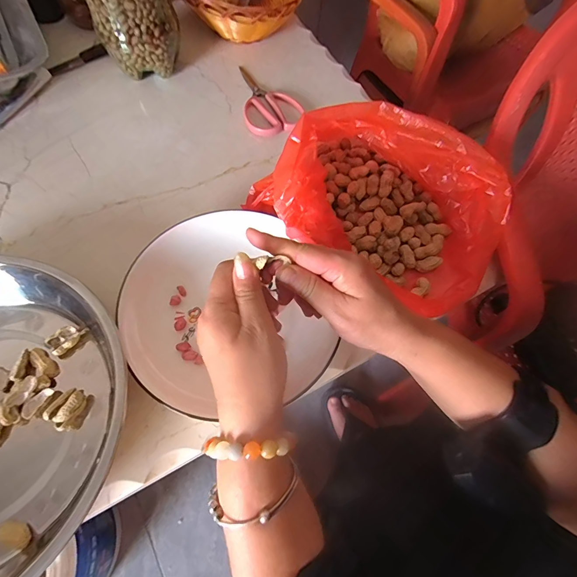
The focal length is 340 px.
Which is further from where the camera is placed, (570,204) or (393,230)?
(570,204)

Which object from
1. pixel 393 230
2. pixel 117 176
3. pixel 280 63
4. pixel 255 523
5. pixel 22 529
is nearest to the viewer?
pixel 255 523

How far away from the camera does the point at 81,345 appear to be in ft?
1.061

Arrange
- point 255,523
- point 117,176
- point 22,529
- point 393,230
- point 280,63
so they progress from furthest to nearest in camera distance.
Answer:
point 280,63
point 117,176
point 393,230
point 22,529
point 255,523

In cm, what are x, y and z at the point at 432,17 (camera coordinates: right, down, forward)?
(24.5, -46.1, 57.2)

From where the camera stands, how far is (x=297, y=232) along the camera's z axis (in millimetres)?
331

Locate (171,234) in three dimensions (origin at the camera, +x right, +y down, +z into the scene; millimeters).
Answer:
(-117, -54, 338)

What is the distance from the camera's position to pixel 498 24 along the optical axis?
0.790 meters

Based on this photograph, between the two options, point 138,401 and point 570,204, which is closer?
point 138,401

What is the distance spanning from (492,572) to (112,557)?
24.50 inches

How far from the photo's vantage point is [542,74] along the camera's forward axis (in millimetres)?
378

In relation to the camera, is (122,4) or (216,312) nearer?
(216,312)

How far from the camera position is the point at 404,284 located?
0.356 m

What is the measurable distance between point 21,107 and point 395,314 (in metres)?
0.545

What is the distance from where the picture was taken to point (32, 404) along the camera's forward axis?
288mm

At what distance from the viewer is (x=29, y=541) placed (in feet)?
0.829

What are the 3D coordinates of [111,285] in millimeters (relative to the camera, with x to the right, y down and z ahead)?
(-162, -3, 307)

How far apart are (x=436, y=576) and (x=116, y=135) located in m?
0.590

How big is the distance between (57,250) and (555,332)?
69.4 cm

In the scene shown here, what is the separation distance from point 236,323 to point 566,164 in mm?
601

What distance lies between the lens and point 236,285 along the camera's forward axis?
9.17 inches

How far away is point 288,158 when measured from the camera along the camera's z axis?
308 millimetres
